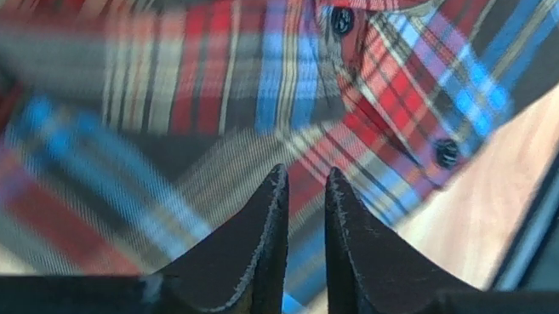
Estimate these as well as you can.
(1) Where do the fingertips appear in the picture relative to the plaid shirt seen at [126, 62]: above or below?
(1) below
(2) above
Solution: 1
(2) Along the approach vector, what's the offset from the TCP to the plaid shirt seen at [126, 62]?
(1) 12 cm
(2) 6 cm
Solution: 2
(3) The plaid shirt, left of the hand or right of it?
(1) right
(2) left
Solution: 2
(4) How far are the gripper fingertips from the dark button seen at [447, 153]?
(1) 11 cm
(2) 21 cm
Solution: 1
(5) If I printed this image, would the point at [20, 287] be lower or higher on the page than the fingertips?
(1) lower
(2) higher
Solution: 1
